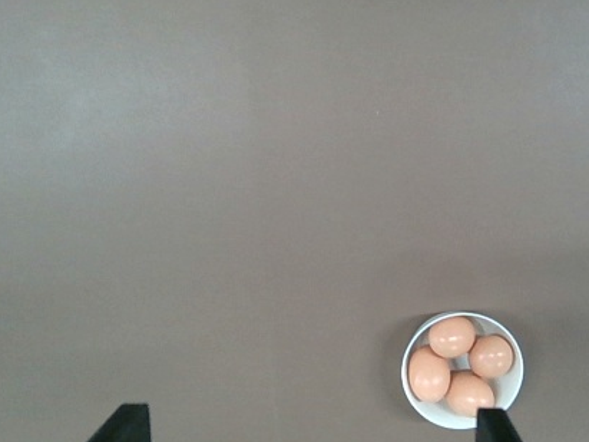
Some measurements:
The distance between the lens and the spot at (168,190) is 0.58 m.
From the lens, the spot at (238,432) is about 0.61 m away.
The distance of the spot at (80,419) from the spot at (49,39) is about 0.40 m.
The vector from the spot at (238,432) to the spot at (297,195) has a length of 0.26 m.
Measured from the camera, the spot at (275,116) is 0.56 m away.
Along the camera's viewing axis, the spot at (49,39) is 0.57 m out.
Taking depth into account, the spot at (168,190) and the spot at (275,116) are 0.13 m apart.
